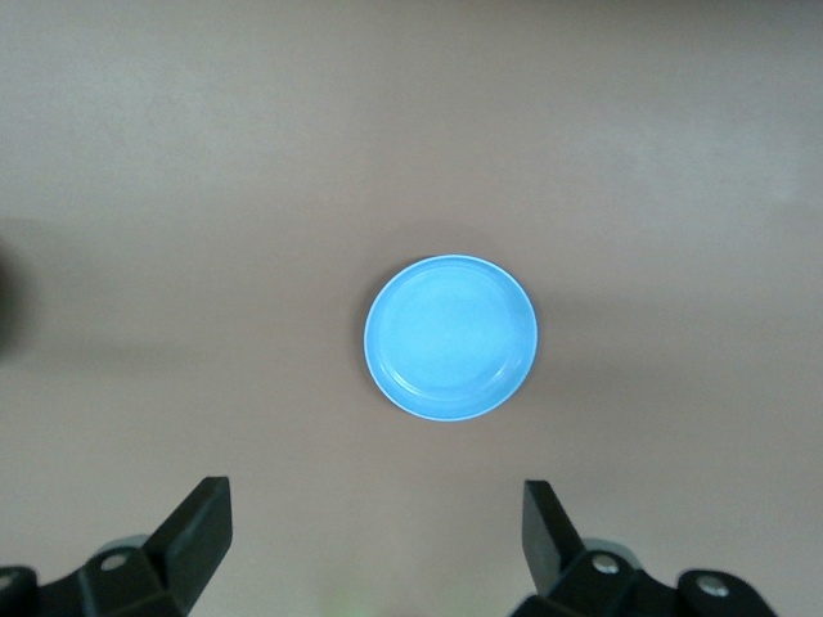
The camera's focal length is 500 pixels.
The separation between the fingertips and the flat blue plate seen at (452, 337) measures seventeen inches.
